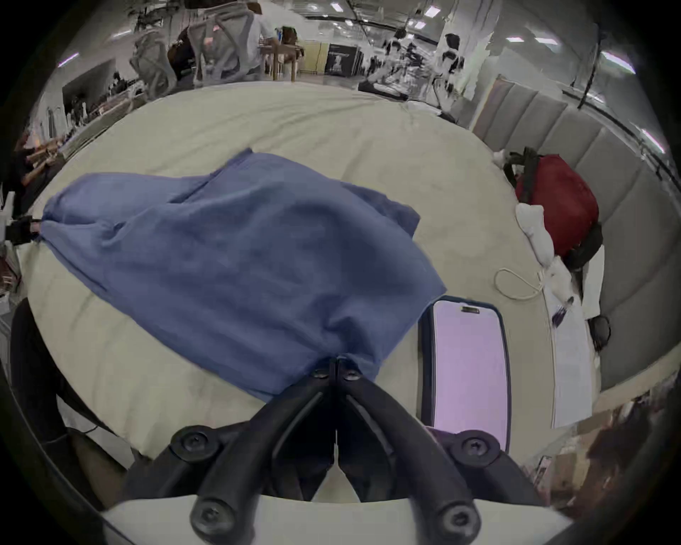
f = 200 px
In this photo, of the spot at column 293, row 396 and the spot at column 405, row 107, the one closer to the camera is the spot at column 293, row 396.
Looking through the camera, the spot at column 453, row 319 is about 127 mm away.
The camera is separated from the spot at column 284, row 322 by 108 mm.
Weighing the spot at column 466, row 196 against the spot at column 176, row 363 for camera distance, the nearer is the spot at column 176, row 363.
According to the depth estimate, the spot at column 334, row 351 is 105 mm from the camera.
